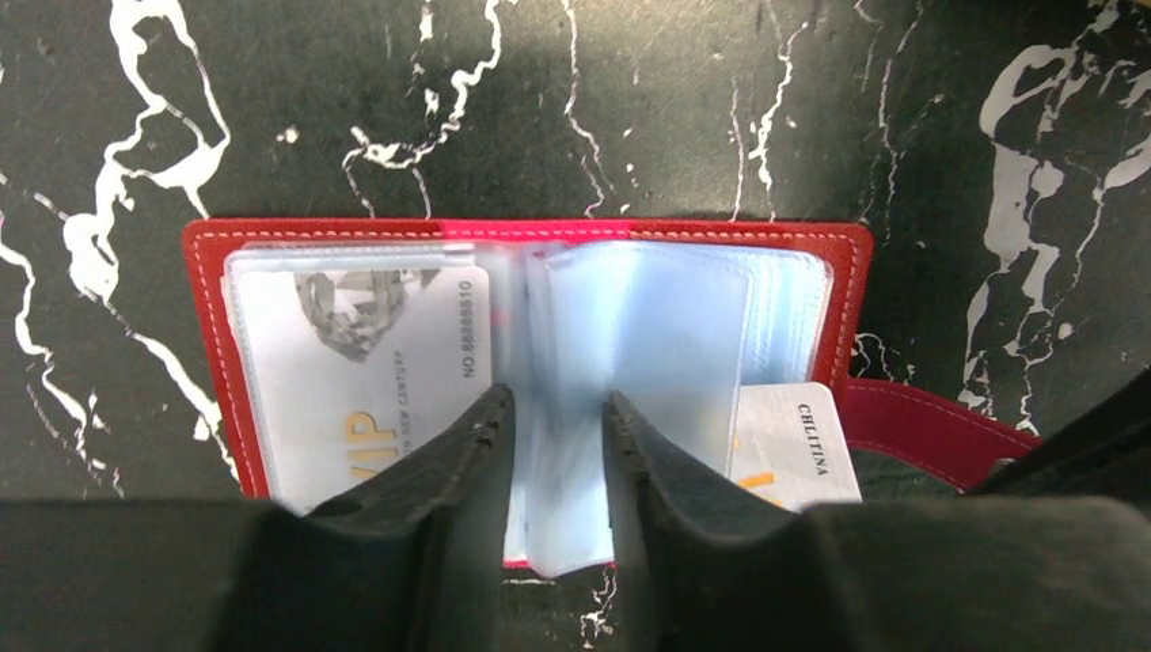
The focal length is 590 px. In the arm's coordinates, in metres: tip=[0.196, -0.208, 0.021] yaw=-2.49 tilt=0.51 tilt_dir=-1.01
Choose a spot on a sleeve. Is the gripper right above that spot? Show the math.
Sleeve: pixel (638, 328)
Spot straight below the gripper: (555, 401)
Gap right in the image ≈ 0.019 m
Gap up in the image ≈ 0.022 m
Image right, in the arm's axes = (cos(yaw), sin(yaw)) = (cos(-2.49), sin(-2.49)) = (-0.795, -0.606)
Image up, in the arm's axes = (-sin(yaw), cos(yaw)) = (0.606, -0.795)
Move = gap right × image right + gap up × image up = 0.019 × (-0.795, -0.606) + 0.022 × (0.606, -0.795) = (-0.002, -0.029) m
Target = tip + move = (0.196, -0.208) + (-0.002, -0.029) = (0.194, -0.237) m
Length of the move = √((-0.002)² + (-0.029)²) = 0.029 m
Lined up (within 0.02 m)? 0.029 ≥ 0.02, so no
